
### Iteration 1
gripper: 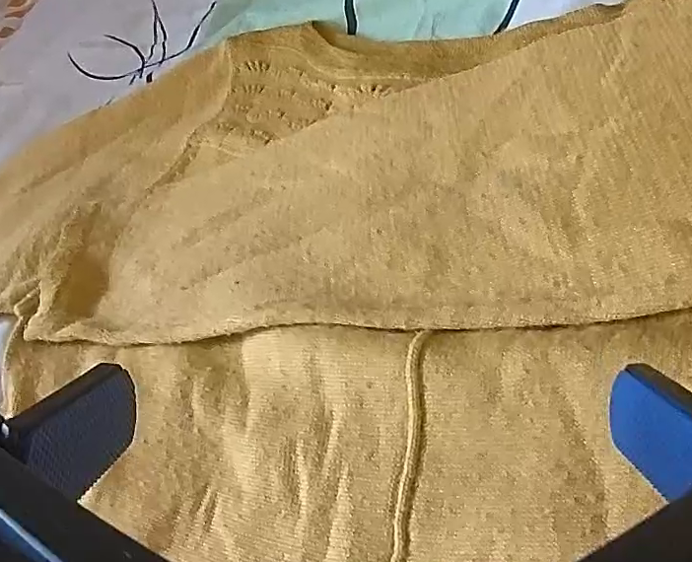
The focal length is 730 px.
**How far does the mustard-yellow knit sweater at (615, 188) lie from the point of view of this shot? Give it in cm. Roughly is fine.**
20 centimetres

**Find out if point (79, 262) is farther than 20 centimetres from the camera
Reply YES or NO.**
YES

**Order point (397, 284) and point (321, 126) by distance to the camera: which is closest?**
Point (397, 284)

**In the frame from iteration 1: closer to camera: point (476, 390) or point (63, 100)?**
Point (476, 390)


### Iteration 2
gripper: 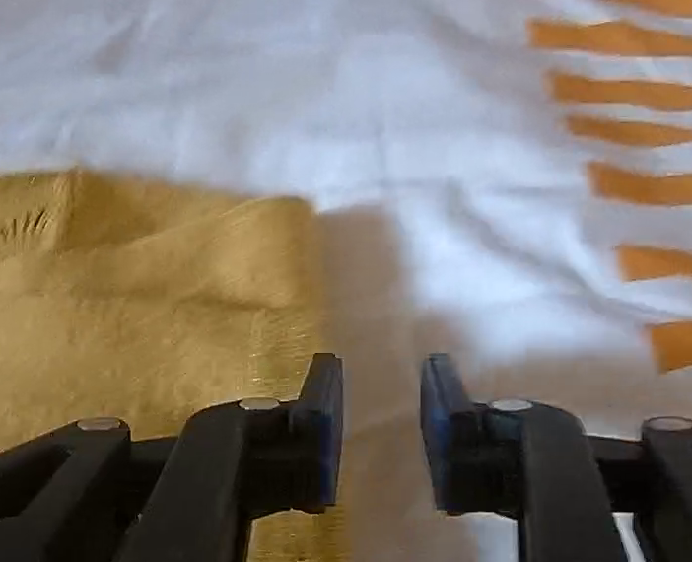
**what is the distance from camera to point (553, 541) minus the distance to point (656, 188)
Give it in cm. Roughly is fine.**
-15 centimetres

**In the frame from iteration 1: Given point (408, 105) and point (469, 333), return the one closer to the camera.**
Point (469, 333)

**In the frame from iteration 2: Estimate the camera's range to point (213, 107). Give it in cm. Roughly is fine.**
24 centimetres

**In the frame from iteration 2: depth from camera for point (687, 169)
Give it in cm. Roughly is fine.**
22 centimetres

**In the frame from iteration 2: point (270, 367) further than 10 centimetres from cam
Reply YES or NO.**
YES

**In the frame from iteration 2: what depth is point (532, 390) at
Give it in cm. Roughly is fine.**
18 centimetres

